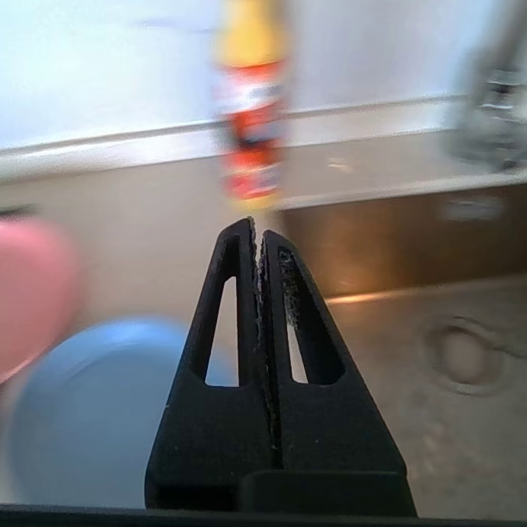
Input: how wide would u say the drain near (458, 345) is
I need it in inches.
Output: 4.1 inches.
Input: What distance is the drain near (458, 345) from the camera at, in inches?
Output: 25.8 inches.
